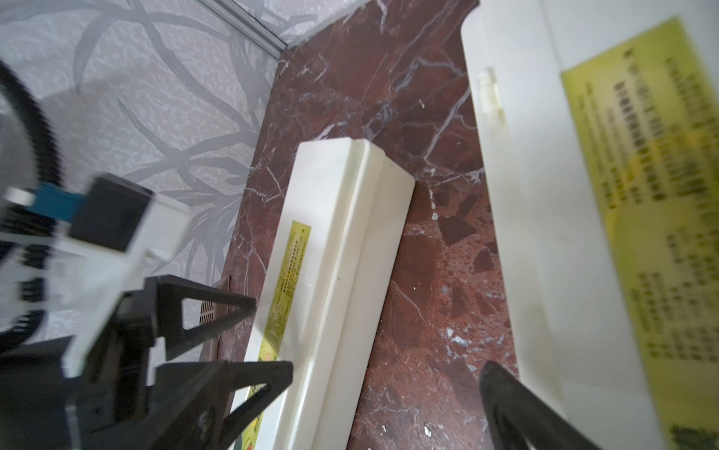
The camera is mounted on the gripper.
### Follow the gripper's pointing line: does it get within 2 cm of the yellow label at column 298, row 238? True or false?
False.

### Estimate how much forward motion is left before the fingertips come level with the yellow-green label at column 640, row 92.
3.1 cm.

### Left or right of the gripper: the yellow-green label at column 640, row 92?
Right.

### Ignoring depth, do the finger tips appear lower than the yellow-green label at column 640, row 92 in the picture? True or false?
True.

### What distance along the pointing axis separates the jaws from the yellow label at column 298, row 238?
12.1 cm.

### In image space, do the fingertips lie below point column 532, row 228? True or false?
True.

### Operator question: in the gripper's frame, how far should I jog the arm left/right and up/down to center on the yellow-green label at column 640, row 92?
9.5 cm to the right, then 8.7 cm up.

